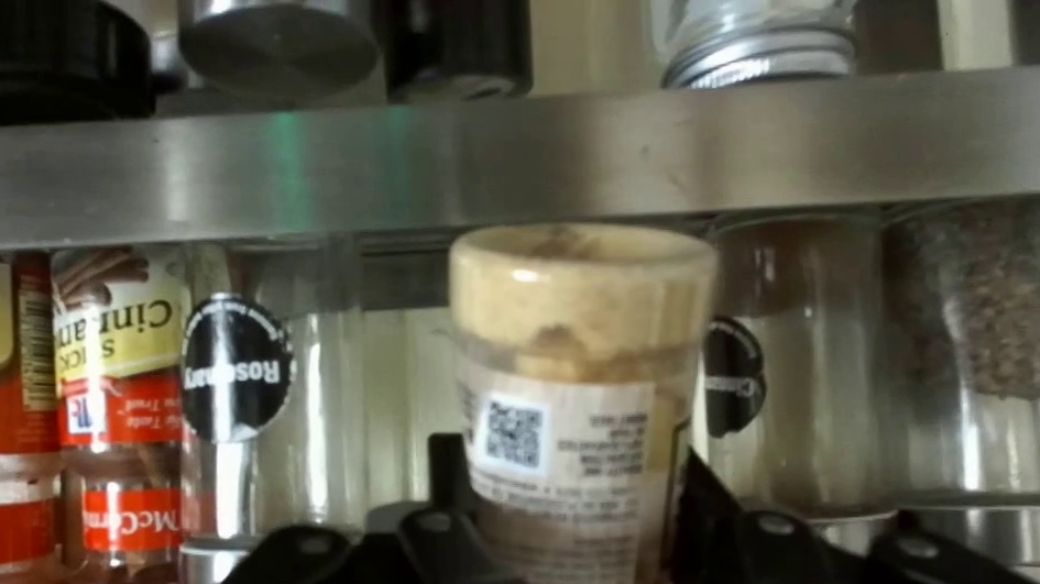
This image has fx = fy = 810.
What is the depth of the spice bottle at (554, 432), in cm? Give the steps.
Real size ≈ 3.7 cm
Endpoints: (464, 421), (685, 449)
Size in pixels = √((685 − 464)² + (449 − 421)²) = 223 px
Depth = focal length × real size / size in pixels = 810 × 3.7 / 223 = 13.4 cm
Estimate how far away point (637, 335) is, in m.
0.123
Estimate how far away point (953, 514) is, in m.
0.188
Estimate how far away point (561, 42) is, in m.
0.246
